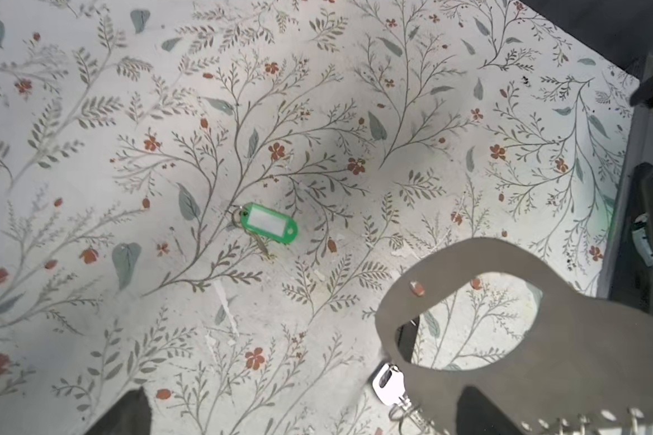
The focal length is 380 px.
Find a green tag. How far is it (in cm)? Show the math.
Location: (268, 223)
Endpoints: (240, 213), (297, 234)
Size in pixels = √((297 − 240)² + (234 − 213)²) = 61 px
Physical size ≈ 4.9 cm
Depth = focal length × physical size / size in pixels = 380 × 4.9 / 61 = 30.5 cm
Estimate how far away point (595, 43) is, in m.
0.57
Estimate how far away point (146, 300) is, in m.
0.27
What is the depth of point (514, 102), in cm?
43.5
